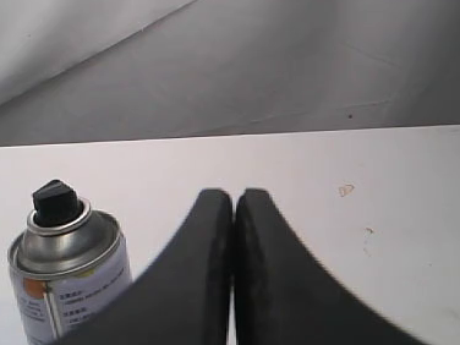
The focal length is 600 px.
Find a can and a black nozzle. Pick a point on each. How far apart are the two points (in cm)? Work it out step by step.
Can: pixel (70, 269), depth ~ 28.9 cm
Black nozzle: pixel (56, 202), depth ~ 30.3 cm
Difference across the image ~ 3.1 cm
Depth difference = 30.3 - 28.9 = 1.4 cm
Total distance = sqrt(difference across the image**2 + depth difference**2) = sqrt(3.1**2 + 1.4**2) = 3.4 cm
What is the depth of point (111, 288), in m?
0.306
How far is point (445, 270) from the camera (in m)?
0.464
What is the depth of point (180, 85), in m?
1.011
